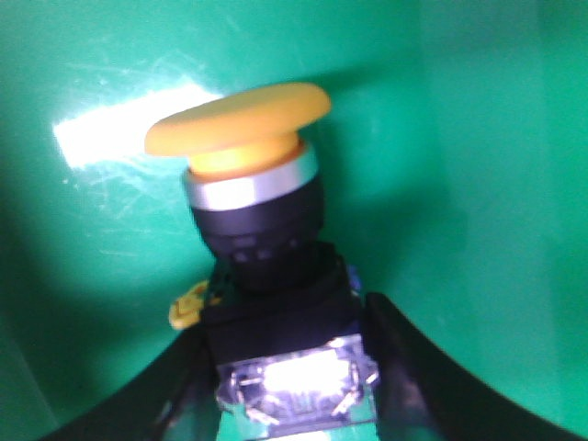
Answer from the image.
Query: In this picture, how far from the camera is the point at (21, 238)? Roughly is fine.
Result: approx. 13 cm
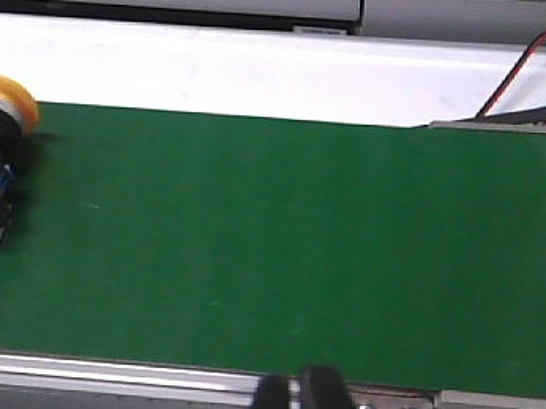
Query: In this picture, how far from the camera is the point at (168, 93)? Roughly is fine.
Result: approx. 51 cm
